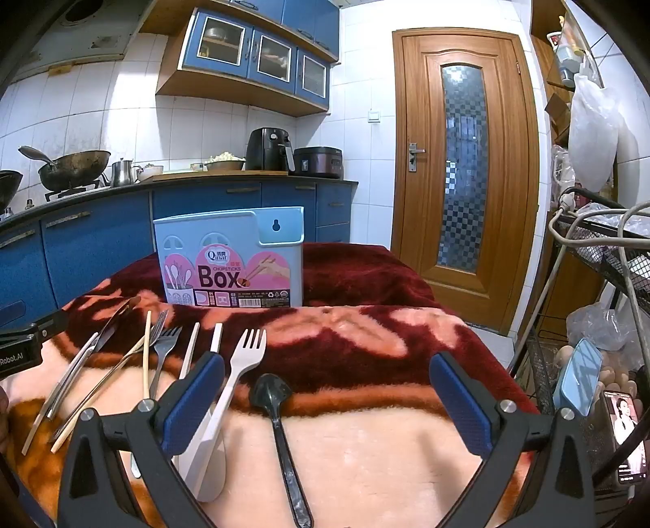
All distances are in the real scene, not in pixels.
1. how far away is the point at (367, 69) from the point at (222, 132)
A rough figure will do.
About 1035 mm.
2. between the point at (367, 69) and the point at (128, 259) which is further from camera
The point at (367, 69).
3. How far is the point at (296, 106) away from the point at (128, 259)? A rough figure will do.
About 1386 mm.
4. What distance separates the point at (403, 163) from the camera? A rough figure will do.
About 1320 mm.
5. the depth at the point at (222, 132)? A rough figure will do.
About 1174 mm.
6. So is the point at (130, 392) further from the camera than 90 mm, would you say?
Yes.
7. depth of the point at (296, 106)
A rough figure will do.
About 1339 mm.
